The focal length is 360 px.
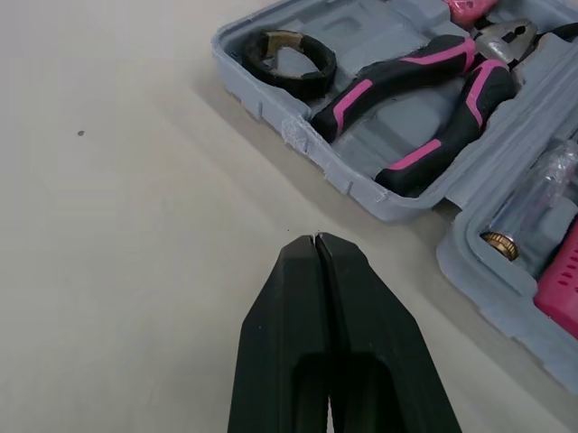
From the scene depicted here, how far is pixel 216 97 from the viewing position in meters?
0.173

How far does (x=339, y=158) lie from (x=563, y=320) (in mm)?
91

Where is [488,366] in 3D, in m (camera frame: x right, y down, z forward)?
(0.071, 0.051, 0.120)

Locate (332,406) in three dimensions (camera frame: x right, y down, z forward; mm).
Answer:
(9, 36, 66)

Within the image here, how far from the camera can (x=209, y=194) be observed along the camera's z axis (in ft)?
0.479

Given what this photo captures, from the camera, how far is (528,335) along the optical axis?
113 millimetres

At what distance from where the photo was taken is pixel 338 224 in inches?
5.61

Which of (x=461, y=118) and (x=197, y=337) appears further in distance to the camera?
(x=461, y=118)

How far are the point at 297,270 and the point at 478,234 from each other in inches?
3.34

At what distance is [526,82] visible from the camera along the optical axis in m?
0.172

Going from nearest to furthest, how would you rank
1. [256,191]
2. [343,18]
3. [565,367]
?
[565,367] → [256,191] → [343,18]

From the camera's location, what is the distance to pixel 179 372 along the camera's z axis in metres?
0.110

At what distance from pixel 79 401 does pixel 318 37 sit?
0.186 metres

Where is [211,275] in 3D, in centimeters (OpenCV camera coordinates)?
(-2.5, 2.1, 12.7)

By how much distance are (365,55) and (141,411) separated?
177 millimetres

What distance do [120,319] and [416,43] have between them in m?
0.190

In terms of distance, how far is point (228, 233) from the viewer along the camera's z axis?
13.7cm

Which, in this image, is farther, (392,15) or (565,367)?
(392,15)

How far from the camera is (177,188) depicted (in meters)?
0.146

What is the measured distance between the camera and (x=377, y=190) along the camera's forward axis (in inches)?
5.13

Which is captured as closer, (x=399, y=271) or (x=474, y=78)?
(x=399, y=271)

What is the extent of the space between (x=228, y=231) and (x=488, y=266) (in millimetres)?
92

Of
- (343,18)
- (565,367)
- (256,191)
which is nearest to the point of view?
(565,367)
